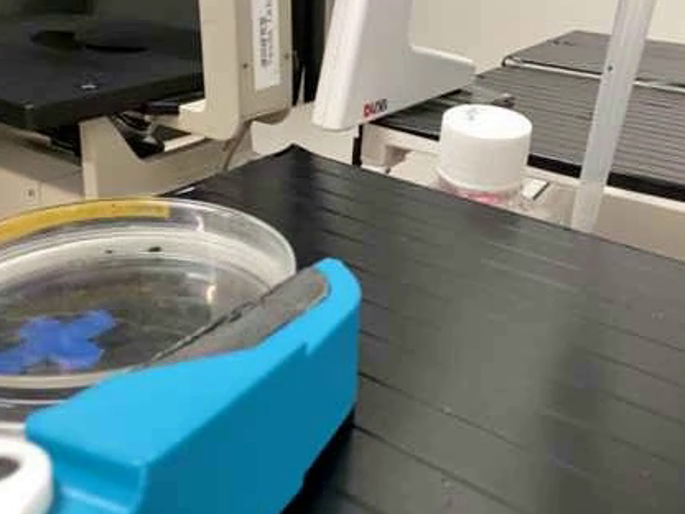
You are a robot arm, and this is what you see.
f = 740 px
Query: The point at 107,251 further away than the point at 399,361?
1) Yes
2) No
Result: 1) Yes
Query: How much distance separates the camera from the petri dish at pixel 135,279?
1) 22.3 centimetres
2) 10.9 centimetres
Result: 1) 22.3 centimetres
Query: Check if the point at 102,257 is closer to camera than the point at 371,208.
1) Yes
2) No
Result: 1) Yes
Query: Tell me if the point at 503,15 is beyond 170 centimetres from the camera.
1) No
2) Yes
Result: 1) No
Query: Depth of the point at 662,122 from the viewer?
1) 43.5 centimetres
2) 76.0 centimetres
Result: 1) 43.5 centimetres
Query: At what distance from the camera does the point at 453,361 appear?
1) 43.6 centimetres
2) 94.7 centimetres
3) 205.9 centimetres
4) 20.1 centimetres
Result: 4) 20.1 centimetres
